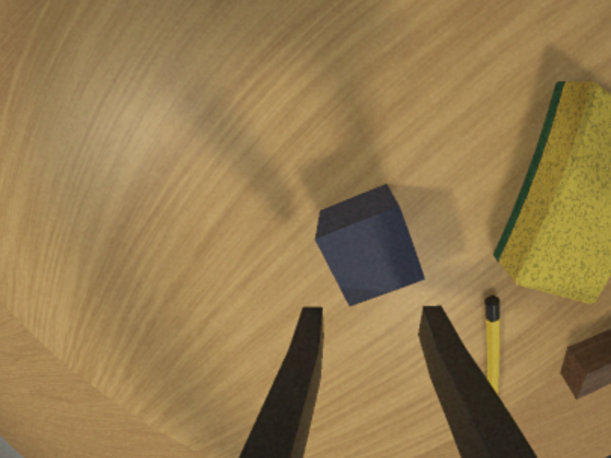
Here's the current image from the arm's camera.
**At what distance from the camera does the pencil at column 492, row 329 appear? A rough figure will do. Write numbers in words.**
One hundred forty-five millimetres.

**How long would a straight line from the spot at column 73, row 409 to the sponge at column 580, row 195 be? A rough figure will do. Write numbers in words.**
Four hundred sixty-one millimetres.

**Which has the larger depth value, the cube at column 368, row 246 or the block at column 608, row 356?**
The block.

**Which is more close to camera, the spot at column 545, row 95 or the spot at column 589, row 347?**
The spot at column 545, row 95.

**How far away does the spot at column 73, row 409 sit from the point where this was shot? A rough figure will do. Write numbers in words.**
Two hundred fifty millimetres.

**Is the sponge at column 580, row 195 or is the spot at column 548, row 386 the farther one from the camera?**
The spot at column 548, row 386.

**Estimate how far the cube at column 368, row 246 lies from the spot at column 166, row 174 in the physical scene. A rough figure will do. Write numbers in words.**
Ninety-eight millimetres.

**Let me know the depth of the spot at column 166, row 174. A rough figure will do. Write numbers in words.**
One hundred thirty-nine millimetres.

